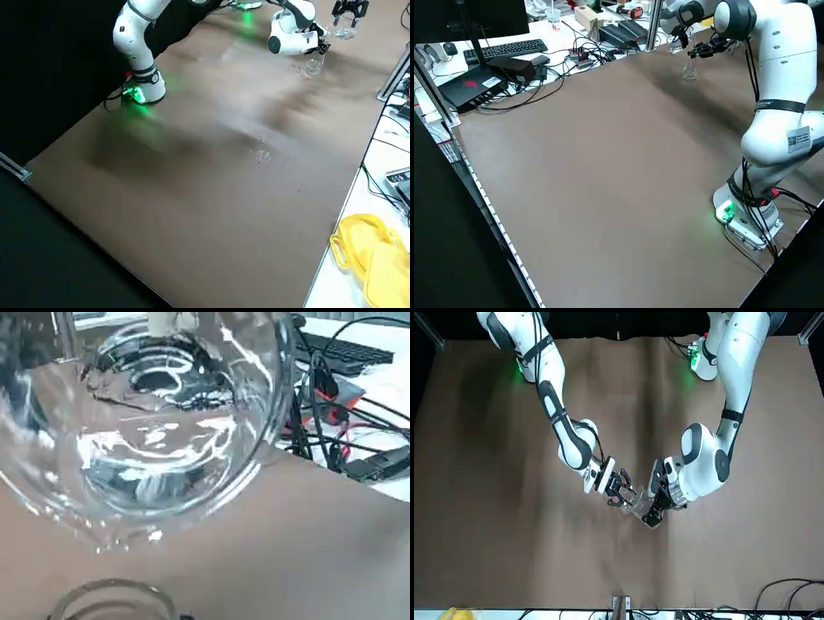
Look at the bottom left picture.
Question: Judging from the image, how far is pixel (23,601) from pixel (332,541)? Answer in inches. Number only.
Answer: 11.0

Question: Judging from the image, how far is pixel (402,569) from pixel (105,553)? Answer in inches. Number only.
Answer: 10.1

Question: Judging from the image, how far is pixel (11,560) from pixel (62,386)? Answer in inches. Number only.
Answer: 10.1

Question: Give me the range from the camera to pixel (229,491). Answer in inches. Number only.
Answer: 7.3

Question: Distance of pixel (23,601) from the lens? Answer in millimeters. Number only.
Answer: 371

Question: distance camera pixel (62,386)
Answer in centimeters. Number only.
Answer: 24.0

